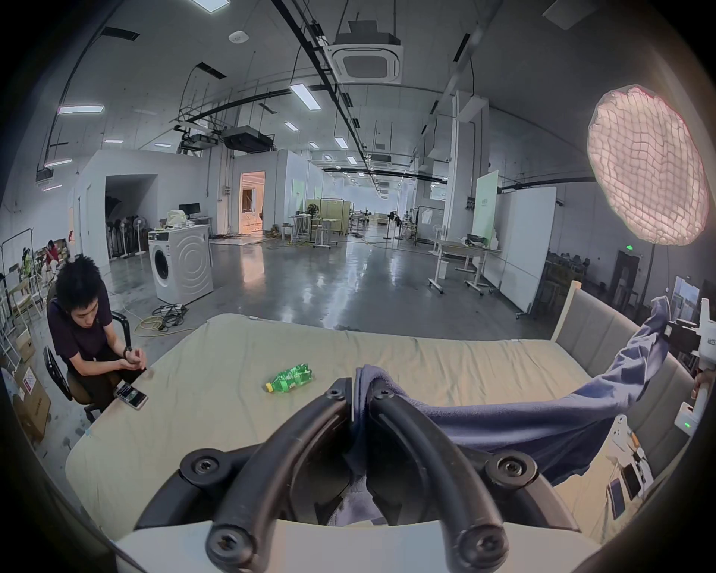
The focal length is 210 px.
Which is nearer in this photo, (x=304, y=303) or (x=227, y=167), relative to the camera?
(x=304, y=303)

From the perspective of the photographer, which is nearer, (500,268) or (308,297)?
(308,297)

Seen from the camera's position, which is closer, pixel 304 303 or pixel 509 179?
pixel 304 303

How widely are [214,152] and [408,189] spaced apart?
6652 mm

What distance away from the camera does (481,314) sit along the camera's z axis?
2.371 m

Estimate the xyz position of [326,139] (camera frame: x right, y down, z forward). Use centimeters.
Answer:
(-109.1, -503.3, 604.9)

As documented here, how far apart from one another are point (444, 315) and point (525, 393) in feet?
5.684

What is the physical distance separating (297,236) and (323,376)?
19.057ft

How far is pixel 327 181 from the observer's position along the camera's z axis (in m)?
6.814

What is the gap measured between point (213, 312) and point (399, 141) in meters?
7.570

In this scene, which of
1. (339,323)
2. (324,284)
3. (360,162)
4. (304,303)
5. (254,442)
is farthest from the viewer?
(360,162)

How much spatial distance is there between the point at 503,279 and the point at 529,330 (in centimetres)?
128.7

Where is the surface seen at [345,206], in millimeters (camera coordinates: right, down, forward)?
(-402, -2568, 6397)

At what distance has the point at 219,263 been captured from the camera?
349.7cm

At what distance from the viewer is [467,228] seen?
16.900ft

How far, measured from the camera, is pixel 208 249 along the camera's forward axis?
2076 mm

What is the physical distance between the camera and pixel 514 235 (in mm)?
2760

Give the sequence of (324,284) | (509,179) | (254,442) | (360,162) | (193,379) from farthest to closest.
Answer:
1. (360,162)
2. (509,179)
3. (324,284)
4. (193,379)
5. (254,442)

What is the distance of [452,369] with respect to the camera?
2.489 ft

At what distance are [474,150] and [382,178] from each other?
10.346ft

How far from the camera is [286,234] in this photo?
606.8cm

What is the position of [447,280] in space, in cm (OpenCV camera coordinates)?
(159.0, -11.9, 358.4)

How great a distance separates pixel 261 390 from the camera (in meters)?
0.592
